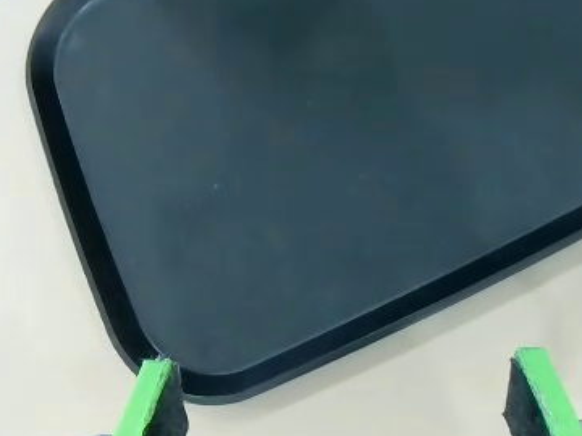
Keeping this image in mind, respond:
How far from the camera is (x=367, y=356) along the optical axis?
28.4 centimetres

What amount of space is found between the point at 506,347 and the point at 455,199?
79mm

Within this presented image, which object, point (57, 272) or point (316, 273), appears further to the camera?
point (57, 272)

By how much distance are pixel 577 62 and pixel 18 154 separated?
1.084 feet

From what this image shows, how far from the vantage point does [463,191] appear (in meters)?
0.284

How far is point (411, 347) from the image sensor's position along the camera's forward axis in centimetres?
28.1

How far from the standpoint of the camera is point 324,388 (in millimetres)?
286

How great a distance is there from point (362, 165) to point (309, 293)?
7.0cm

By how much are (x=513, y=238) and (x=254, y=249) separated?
0.131 m

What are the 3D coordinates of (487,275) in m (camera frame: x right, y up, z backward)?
(0.094, -0.028, -0.271)

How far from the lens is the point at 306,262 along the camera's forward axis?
0.293 meters

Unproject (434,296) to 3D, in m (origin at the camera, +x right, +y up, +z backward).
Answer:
(0.069, -0.038, -0.276)

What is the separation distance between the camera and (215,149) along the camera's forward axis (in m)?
0.308

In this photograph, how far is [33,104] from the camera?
318 mm

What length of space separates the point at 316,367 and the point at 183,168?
12.5 cm

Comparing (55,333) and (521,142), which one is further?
(55,333)

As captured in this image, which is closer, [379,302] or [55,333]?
[379,302]

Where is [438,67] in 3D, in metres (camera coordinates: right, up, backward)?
(0.077, 0.079, -0.293)

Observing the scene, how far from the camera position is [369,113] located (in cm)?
29.7

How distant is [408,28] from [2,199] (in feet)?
0.854

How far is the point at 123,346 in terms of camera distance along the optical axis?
0.956 ft
